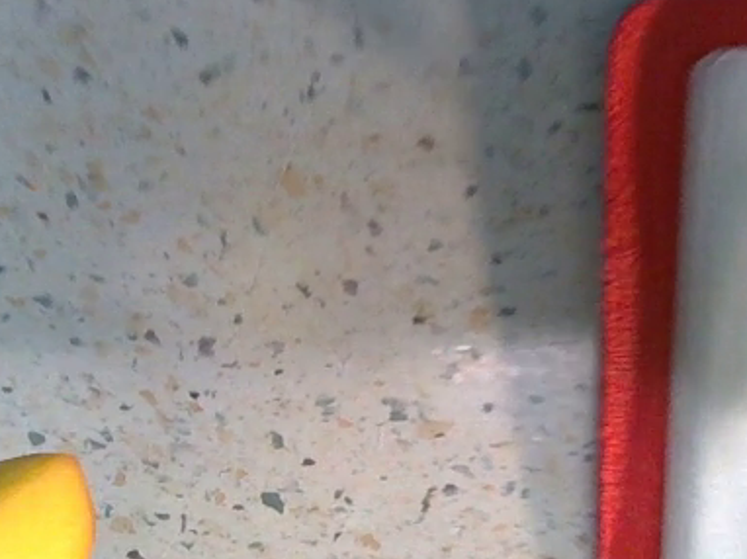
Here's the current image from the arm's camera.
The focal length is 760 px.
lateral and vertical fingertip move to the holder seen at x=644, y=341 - 2.5 centimetres right / 1.0 centimetres up
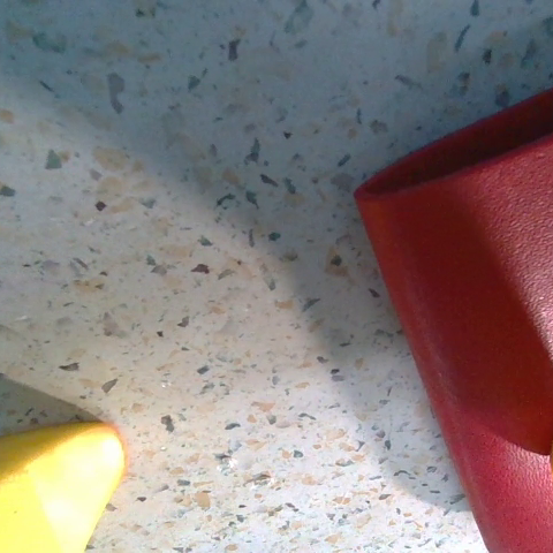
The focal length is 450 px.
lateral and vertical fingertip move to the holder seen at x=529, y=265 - 3.1 centimetres right / 4.2 centimetres up
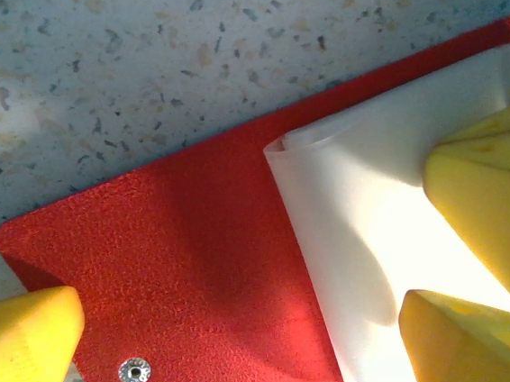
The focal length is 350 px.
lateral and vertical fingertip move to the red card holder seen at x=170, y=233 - 1.8 centimetres left / 1.7 centimetres up
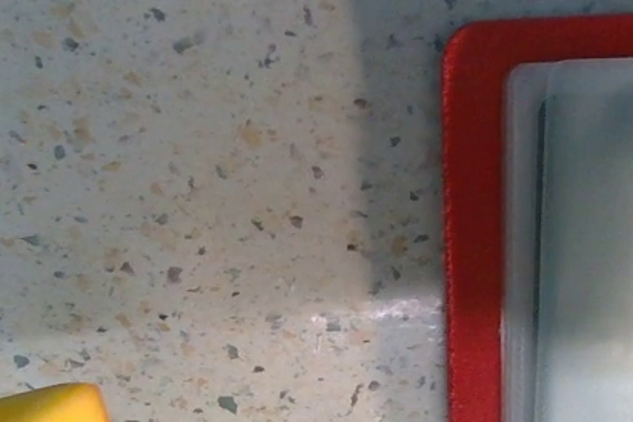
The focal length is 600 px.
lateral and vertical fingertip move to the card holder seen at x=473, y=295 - 1.3 centimetres right / 0.9 centimetres up
